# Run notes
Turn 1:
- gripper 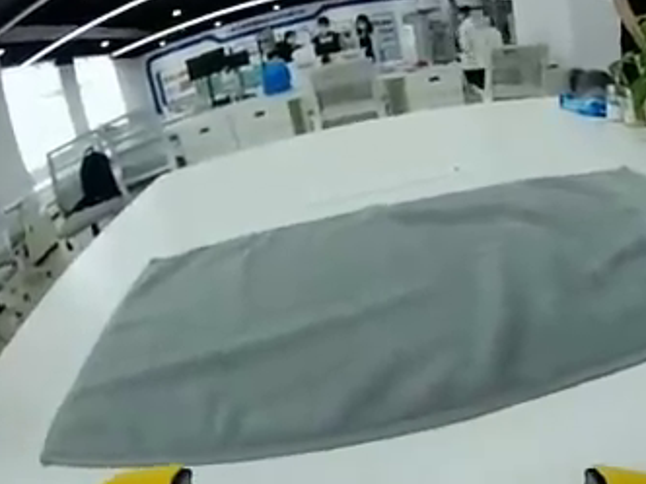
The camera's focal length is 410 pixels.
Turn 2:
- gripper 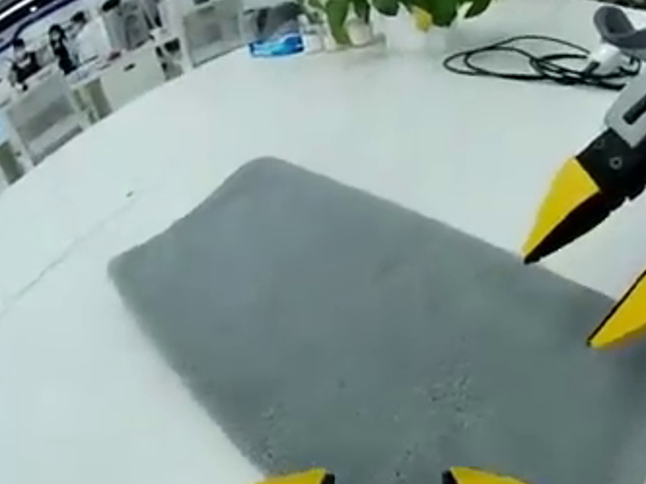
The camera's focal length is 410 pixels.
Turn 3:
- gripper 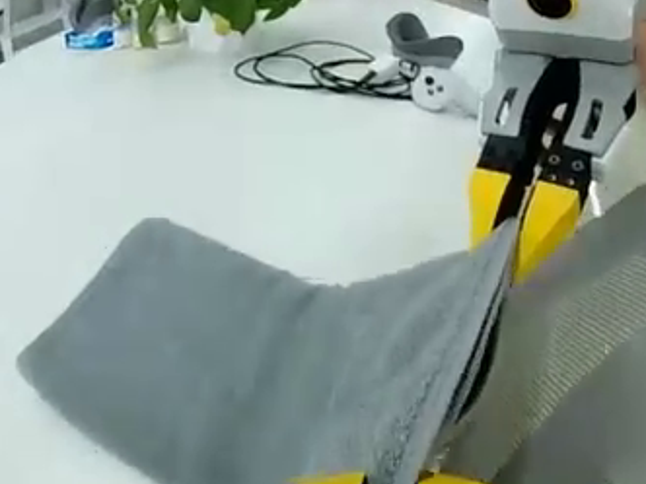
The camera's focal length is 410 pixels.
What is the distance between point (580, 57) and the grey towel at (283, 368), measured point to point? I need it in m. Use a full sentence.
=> A straight line from point (580, 57) to the grey towel at (283, 368) would be 0.277 metres long.
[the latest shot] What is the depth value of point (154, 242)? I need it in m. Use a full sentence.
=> Point (154, 242) has a depth from the camera of 0.357 metres.
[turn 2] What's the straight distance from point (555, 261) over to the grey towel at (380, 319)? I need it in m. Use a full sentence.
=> The estimated distance from the grey towel at (380, 319) to point (555, 261) is 0.120 metres.
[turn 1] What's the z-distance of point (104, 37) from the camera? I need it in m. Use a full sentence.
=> The scene depth at point (104, 37) is 5.547 metres.
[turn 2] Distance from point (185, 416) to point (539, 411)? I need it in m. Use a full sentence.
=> The 3D distance between point (539, 411) and point (185, 416) comes to 0.192 metres.
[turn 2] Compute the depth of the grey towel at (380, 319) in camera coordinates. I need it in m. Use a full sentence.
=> Looking through the camera, the grey towel at (380, 319) is about 0.234 metres away.
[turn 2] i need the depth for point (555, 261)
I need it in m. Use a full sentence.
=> Relative to the camera, point (555, 261) sits at a depth of 0.235 metres.
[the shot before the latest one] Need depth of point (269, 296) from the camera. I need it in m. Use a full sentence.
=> The scene depth at point (269, 296) is 0.272 metres.
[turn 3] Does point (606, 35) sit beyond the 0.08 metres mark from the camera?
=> Yep.
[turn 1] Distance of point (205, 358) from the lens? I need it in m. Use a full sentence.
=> The depth of point (205, 358) is 0.328 metres.
